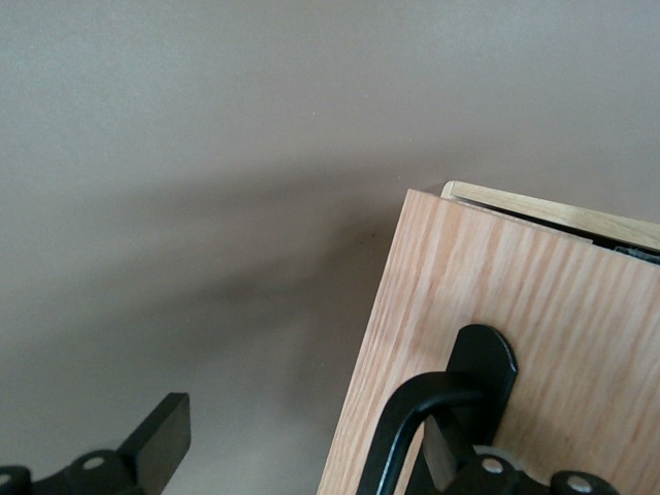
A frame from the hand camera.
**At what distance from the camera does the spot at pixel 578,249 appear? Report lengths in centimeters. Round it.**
The depth is 13 cm.

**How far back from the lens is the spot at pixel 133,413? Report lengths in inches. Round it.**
Looks like 14 in.

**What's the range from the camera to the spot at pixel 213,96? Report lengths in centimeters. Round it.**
31 cm from the camera.

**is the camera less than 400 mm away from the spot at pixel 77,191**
Yes.

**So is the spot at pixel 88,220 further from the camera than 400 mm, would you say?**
No.

